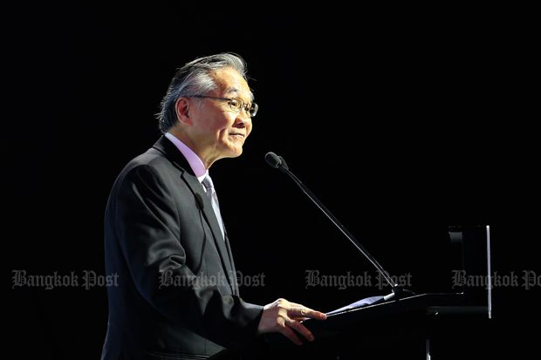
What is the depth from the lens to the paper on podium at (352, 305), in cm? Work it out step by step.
Opposite edges: (326, 313), (383, 298)
Actual size parallel to the image plane ≈ 11.8 cm
Size in pixels = √((383 - 326)² + (313 - 298)²) = 59 px
Focal length ≈ 2780 px
Depth = focal length × actual size / size in pixels = 2780 × 11.8 / 59 = 556.0 cm
